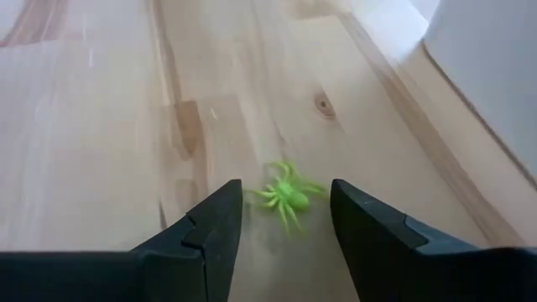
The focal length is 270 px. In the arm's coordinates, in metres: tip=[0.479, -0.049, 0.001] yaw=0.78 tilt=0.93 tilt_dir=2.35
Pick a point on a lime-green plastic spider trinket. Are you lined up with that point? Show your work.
Lime-green plastic spider trinket: pixel (285, 195)
Going straight down, the gripper lands at: (292, 198)
Offset right in the image ≈ -0.004 m
Offset up in the image ≈ 0.002 m
Image right, in the arm's axes = (cos(yaw), sin(yaw)) = (cos(0.78), sin(0.78)) = (0.711, 0.703)
Image up, in the arm's axes = (-sin(yaw), cos(yaw)) = (-0.703, 0.711)
Move = offset right × image right + offset up × image up = -0.004 × (0.711, 0.703) + 0.002 × (-0.703, 0.711) = (-0.004, -0.001) m
New position = tip + move = (0.479, -0.049) + (-0.004, -0.001) = (0.475, -0.050) m
Distance to move = √((-0.004)² + (-0.001)²) = 0.004 m
Lined up (within 0.02 m)? 0.004 < 0.02, so yes
